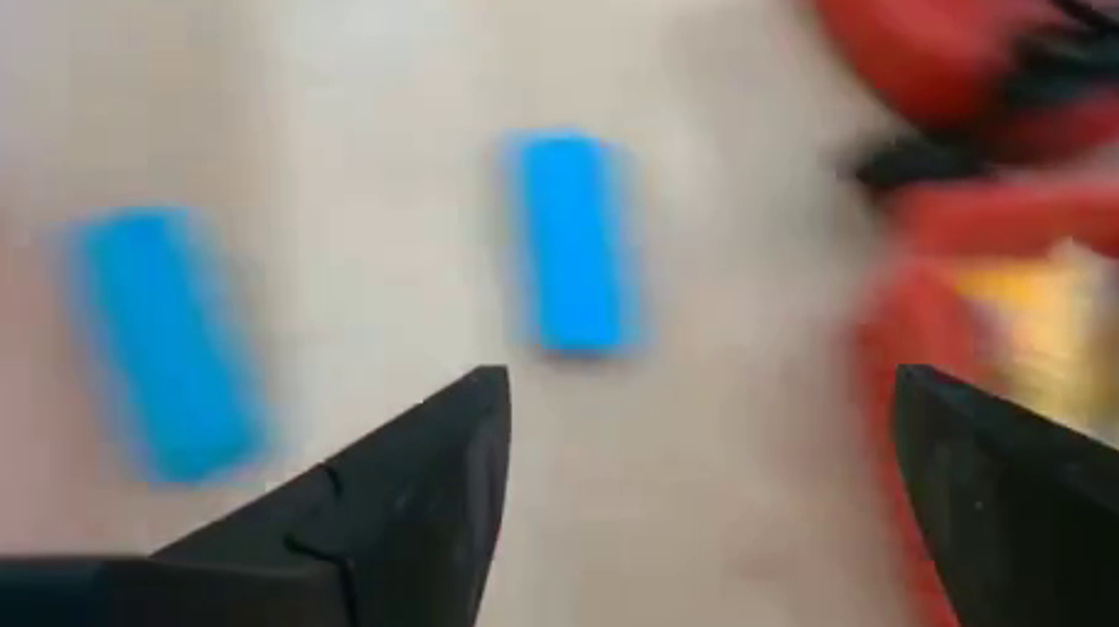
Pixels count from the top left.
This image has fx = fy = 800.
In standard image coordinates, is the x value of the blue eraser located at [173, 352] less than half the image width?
yes
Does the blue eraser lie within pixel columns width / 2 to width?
no
